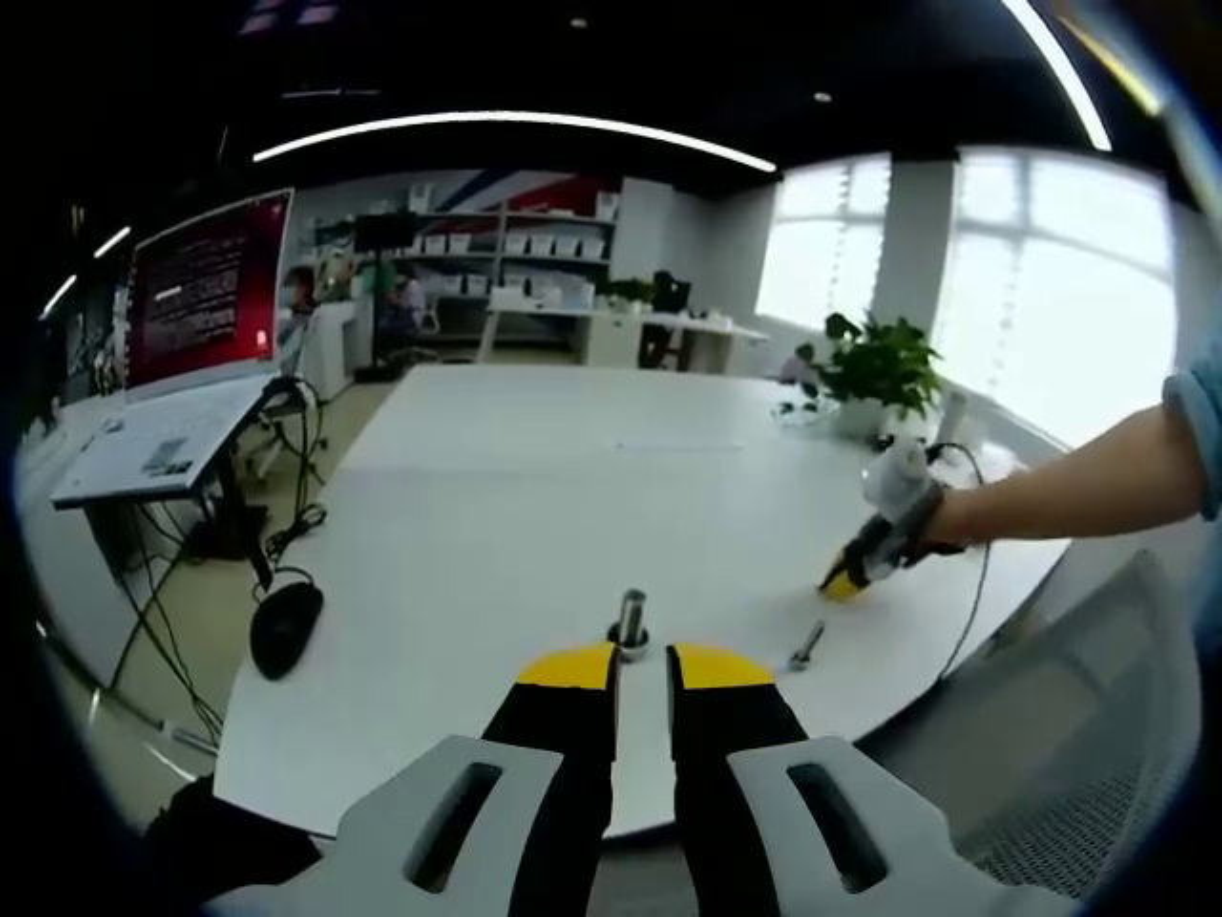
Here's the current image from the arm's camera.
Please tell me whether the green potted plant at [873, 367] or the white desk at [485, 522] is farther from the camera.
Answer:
the green potted plant
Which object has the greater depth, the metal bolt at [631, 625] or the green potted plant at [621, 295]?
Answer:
the green potted plant
